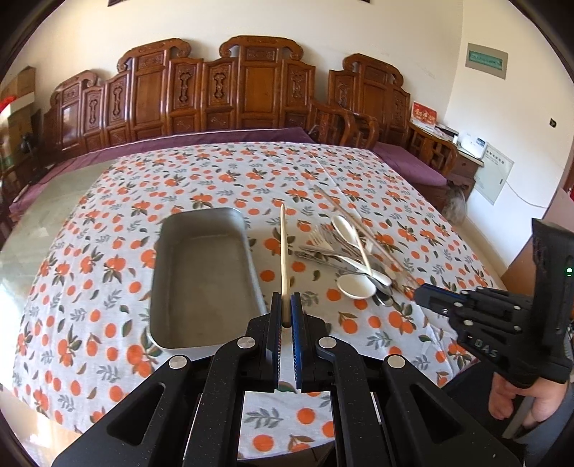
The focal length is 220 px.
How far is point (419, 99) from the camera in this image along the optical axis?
1288 millimetres

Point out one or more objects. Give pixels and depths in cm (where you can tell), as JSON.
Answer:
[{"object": "pale chopstick", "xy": [282, 252]}, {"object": "empty metal tray", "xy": [201, 280], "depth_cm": 28.8}]

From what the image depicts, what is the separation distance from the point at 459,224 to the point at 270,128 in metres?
1.72

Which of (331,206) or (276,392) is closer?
(276,392)

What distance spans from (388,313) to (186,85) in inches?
58.26

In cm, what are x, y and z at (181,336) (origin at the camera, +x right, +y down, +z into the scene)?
(-12.6, 10.9, 22.7)

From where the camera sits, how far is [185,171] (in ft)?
1.70

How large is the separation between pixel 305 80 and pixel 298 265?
133.9 centimetres

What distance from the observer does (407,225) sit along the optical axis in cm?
45.2

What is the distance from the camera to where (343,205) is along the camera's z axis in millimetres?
470

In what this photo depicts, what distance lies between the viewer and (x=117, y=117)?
934mm

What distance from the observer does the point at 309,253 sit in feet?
1.16

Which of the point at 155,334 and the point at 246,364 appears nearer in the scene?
the point at 246,364

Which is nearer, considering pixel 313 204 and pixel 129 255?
pixel 129 255

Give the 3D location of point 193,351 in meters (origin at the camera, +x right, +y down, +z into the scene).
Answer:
(-0.086, 0.098, 0.174)

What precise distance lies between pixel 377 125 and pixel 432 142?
2.258ft

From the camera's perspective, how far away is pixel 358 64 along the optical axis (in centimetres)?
109.3

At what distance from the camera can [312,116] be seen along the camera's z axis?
1215mm
